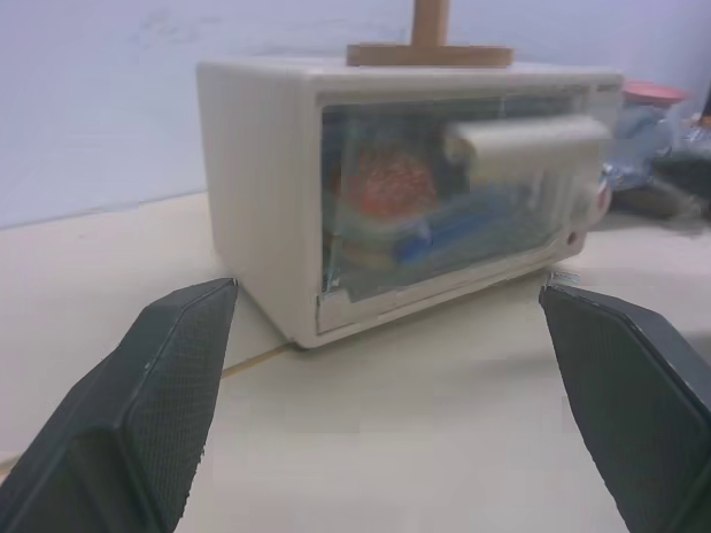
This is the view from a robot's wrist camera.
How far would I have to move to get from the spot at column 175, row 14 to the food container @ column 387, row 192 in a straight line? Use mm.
388

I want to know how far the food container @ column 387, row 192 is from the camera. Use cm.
28.2

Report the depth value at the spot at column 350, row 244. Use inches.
11.1

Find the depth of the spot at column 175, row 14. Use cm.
50.0

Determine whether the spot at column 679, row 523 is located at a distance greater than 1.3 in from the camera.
Yes.

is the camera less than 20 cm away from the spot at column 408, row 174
No.

